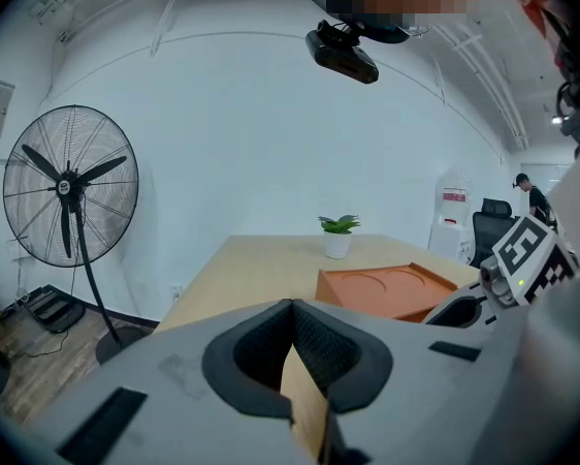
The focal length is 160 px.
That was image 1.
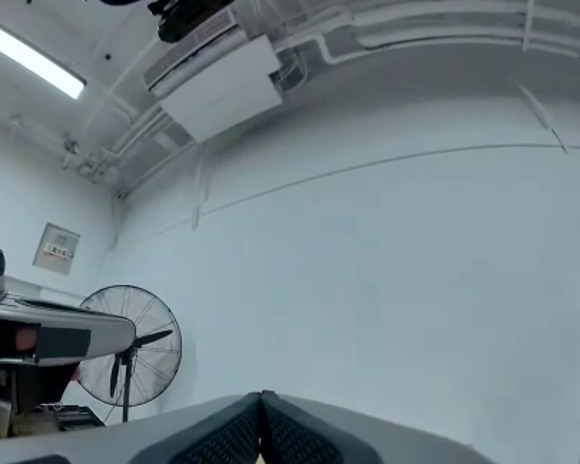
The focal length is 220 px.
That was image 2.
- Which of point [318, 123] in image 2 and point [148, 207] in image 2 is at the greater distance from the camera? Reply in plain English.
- The more distant is point [148, 207] in image 2.
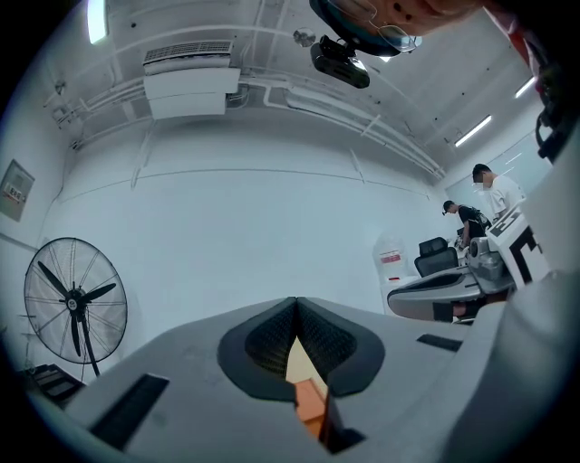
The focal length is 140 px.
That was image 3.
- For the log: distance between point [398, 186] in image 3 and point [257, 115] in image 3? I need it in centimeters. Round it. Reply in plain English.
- Close to 253 centimetres.
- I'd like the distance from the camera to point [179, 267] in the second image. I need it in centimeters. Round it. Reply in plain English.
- That's 150 centimetres.
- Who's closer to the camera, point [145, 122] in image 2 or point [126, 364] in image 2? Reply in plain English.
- Point [126, 364] in image 2, by the look of it.
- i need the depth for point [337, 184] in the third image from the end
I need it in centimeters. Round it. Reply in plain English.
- Maybe 86 centimetres.
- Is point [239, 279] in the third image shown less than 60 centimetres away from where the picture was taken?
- No
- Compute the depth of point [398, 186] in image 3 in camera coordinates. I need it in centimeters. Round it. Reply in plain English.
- It's 200 centimetres away.
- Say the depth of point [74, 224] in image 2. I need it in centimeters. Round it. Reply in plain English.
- It's roughly 191 centimetres from the lens.
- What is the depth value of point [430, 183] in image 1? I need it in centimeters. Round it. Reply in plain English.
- That's 99 centimetres.
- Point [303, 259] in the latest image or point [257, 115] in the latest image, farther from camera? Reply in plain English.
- Point [257, 115] in the latest image sits farther back.
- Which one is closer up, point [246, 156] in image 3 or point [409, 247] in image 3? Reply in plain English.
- Point [246, 156] in image 3, it seems.
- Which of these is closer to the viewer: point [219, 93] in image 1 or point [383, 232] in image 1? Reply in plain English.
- The closer one is point [219, 93] in image 1.
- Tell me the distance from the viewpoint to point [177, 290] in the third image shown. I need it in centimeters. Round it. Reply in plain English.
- Roughly 70 centimetres from the viewpoint.
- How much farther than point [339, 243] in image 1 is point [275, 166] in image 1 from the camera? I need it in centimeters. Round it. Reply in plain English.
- Point [275, 166] in image 1 is farther by 24 centimetres.
